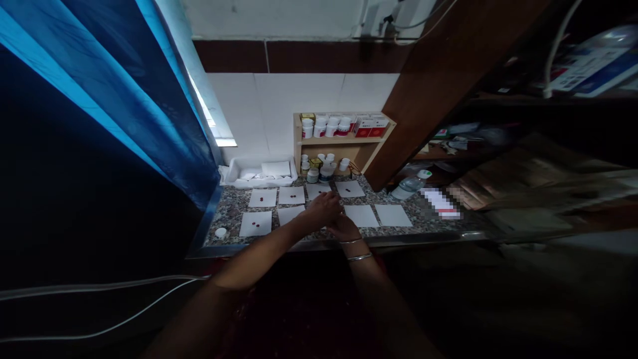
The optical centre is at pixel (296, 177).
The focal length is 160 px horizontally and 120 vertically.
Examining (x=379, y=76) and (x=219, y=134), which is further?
(x=219, y=134)

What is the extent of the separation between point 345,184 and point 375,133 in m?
0.27

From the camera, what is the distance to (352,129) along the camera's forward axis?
0.52 m

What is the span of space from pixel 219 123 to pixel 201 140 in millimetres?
156

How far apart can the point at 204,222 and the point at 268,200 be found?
0.743 ft

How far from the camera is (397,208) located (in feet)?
1.84

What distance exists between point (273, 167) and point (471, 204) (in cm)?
72.4

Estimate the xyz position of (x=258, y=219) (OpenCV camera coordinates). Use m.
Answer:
(-0.125, 0.183, 0.521)

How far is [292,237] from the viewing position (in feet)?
0.98

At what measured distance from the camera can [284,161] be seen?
27.50 inches

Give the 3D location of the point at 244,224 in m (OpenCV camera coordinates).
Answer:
(-0.168, 0.200, 0.510)

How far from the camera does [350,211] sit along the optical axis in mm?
549

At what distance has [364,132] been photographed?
503 millimetres

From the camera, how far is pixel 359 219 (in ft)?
1.72

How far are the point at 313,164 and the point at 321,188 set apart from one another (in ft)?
0.42

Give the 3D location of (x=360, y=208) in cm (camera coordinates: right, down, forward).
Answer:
(22.5, 14.1, 56.0)

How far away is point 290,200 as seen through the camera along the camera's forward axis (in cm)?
58.3

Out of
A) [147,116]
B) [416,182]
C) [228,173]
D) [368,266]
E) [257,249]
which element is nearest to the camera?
[257,249]

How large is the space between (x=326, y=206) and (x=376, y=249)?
569mm

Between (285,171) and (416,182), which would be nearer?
(416,182)

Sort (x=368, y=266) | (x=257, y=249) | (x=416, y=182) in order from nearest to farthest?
1. (x=257, y=249)
2. (x=368, y=266)
3. (x=416, y=182)

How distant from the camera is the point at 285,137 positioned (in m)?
0.62

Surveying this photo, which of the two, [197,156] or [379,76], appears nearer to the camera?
[379,76]
